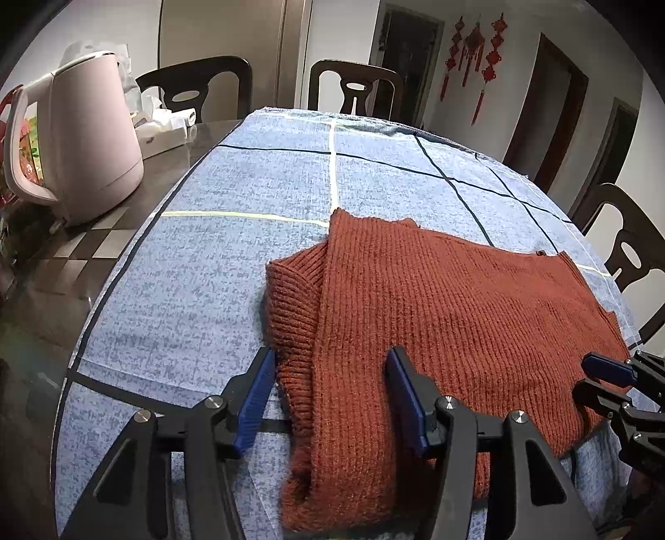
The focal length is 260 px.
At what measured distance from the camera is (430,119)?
2759 millimetres

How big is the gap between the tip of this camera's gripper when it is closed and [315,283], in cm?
3.8

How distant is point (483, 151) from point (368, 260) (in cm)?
270.7

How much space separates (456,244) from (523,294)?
0.241 feet

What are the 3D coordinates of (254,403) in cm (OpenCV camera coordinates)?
(-2.7, 4.3, 8.4)

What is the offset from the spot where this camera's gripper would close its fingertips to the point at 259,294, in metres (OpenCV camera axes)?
(-0.041, -0.030, 0.019)

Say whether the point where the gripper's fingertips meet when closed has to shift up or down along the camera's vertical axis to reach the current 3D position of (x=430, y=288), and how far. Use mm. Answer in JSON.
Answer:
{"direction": "up", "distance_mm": 33}

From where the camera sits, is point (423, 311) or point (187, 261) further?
point (187, 261)

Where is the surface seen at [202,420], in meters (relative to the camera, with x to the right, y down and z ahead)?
(-0.039, 0.042, 0.065)

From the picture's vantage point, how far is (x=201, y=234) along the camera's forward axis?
0.18 meters

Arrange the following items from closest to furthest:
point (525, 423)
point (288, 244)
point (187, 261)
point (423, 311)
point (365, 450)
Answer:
point (525, 423) → point (365, 450) → point (423, 311) → point (187, 261) → point (288, 244)

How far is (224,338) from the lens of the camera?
0.420ft

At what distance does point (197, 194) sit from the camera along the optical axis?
213 millimetres

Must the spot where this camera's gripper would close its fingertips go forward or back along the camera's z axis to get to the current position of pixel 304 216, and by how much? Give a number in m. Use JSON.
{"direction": "forward", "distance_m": 0.082}

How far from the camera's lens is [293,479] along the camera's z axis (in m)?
0.08

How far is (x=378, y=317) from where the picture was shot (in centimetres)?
13.1

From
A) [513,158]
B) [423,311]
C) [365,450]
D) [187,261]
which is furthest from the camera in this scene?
[513,158]

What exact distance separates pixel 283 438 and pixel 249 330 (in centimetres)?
6.1

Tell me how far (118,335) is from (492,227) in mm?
365

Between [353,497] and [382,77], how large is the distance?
1.23m

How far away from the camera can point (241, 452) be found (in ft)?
0.20

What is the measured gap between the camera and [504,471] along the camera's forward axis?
4.8 cm

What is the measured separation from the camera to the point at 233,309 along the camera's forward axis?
0.14 metres

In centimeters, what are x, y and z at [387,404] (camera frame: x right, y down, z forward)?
(2.6, 5.2, 10.2)

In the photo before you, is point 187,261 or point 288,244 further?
point 288,244

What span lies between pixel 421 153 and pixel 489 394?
0.41 meters
